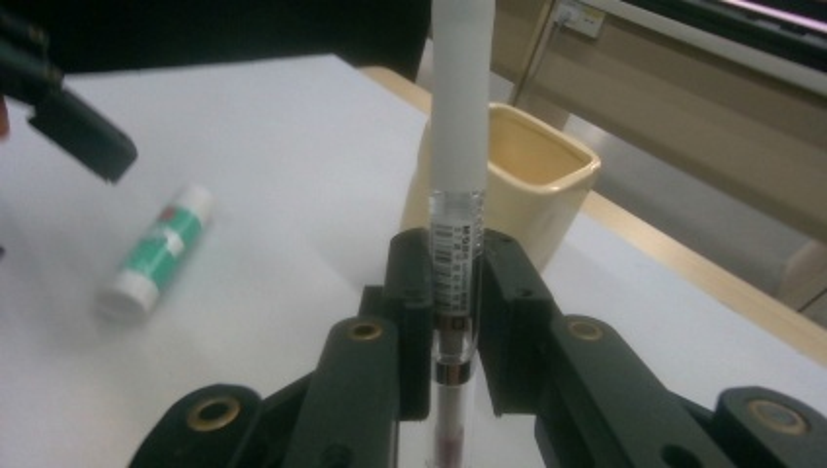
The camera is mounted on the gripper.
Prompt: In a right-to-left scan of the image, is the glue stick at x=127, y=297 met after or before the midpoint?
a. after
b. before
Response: a.

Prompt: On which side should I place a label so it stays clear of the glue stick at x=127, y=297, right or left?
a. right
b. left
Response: a.

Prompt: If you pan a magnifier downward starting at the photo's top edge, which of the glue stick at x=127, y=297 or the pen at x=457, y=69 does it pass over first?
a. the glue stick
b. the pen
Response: b.

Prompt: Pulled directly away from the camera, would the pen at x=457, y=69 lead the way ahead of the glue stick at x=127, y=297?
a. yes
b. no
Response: b.

